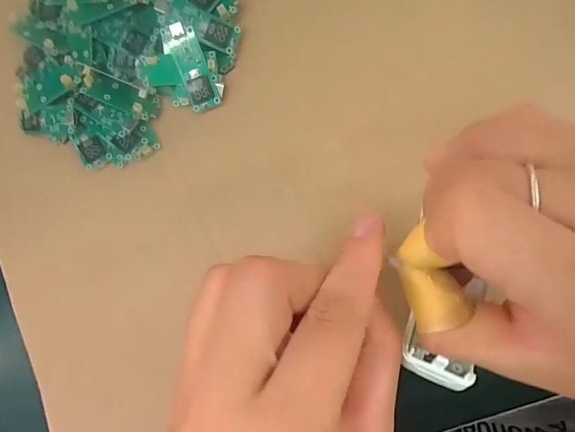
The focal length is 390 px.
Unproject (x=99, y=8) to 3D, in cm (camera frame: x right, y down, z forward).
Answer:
(-12.4, -13.7, 25.5)

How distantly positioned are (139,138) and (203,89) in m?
0.053

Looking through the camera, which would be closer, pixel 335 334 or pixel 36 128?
pixel 335 334

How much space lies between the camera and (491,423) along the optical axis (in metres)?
0.242

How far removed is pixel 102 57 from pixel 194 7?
2.93 inches

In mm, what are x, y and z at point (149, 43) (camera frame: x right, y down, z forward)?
(-89, -111, 249)

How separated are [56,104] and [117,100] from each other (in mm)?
45

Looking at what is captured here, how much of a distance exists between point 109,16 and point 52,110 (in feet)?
0.243

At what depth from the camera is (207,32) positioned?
0.241m

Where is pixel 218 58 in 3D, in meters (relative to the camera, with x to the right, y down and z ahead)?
(-0.045, -0.101, 0.249)

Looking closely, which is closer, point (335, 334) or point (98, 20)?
point (335, 334)

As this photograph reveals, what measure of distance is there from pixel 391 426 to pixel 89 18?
0.955ft

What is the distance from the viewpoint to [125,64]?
0.843ft

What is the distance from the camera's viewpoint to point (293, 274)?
0.377 feet

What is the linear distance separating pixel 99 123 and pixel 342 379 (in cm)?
22.9

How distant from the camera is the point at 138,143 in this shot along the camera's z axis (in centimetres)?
25.1

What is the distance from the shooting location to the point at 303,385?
98 millimetres

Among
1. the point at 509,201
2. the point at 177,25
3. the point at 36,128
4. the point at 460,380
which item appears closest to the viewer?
the point at 509,201

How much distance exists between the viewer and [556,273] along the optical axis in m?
0.090

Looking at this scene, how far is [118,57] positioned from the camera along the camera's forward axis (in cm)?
25.7

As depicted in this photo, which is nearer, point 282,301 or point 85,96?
point 282,301

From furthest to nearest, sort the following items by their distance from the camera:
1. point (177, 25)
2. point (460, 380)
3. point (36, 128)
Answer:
point (36, 128), point (177, 25), point (460, 380)

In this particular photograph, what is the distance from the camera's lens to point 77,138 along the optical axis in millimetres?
259
